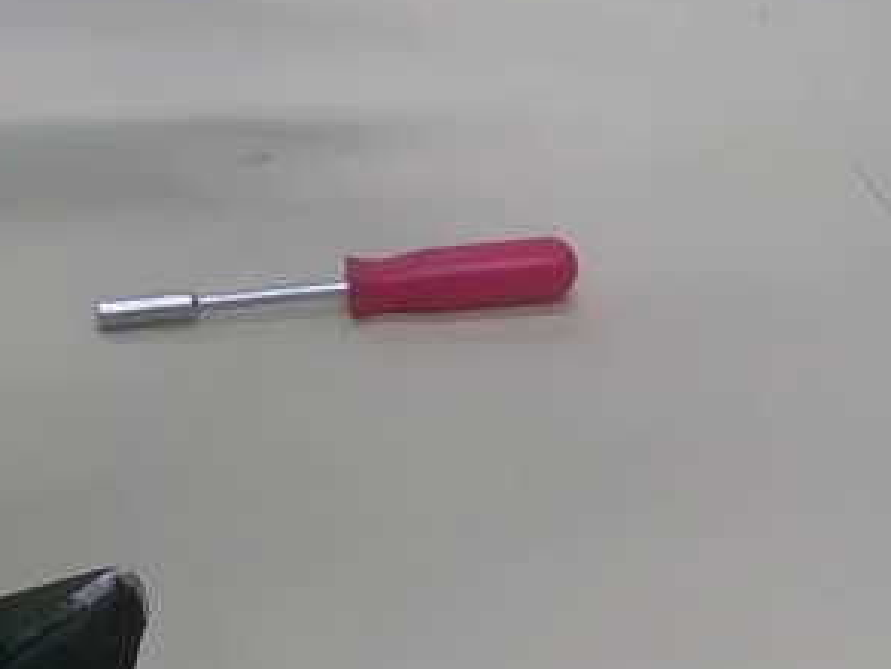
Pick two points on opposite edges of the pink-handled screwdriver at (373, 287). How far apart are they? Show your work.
True size: about 17.1 cm
Opposite edges: (97, 315), (576, 267)
Size in pixels = sqrt((576 - 97)^2 + (315 - 267)^2) = 481 px
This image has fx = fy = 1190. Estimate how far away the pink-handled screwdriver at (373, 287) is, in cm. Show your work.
Depth = focal length * true size / size in pixels = 1190 * 17.1 / 481 = 42.3 cm
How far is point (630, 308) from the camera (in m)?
0.445
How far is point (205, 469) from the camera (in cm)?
37.0
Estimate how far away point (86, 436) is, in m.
0.379
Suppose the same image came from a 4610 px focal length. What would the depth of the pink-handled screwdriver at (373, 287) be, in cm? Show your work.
Depth = focal length * true size / size in pixels = 4610 * 17.1 / 481 = 163.9 cm
